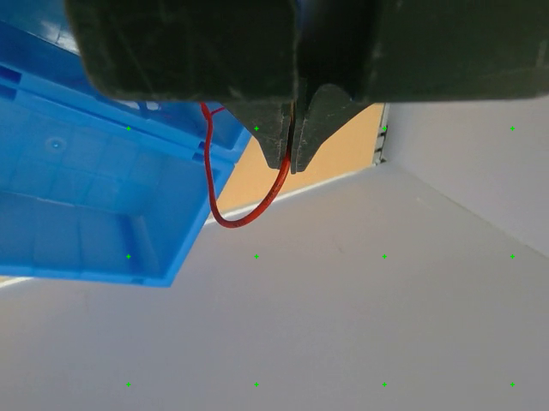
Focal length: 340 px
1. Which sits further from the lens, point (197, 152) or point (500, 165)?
point (500, 165)
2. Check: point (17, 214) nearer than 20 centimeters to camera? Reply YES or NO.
NO
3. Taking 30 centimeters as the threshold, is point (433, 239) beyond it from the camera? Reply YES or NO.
YES
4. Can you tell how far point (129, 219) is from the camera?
38.9 centimeters
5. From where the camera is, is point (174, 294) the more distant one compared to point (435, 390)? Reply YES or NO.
YES
